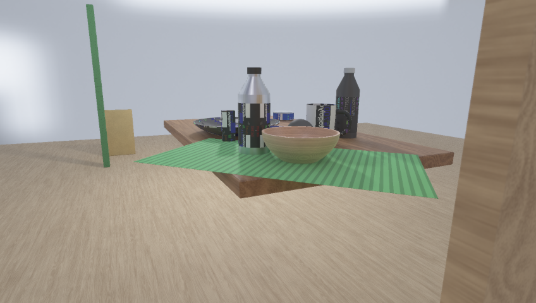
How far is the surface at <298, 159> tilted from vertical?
48 degrees.

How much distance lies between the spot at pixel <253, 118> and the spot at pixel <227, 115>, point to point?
162 mm.

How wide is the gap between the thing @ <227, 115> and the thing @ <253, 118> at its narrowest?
92 mm.

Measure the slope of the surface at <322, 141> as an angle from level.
80 degrees.

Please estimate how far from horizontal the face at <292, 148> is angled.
64 degrees.

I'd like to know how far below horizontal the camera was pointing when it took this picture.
13 degrees.

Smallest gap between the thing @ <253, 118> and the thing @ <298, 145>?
5 mm.

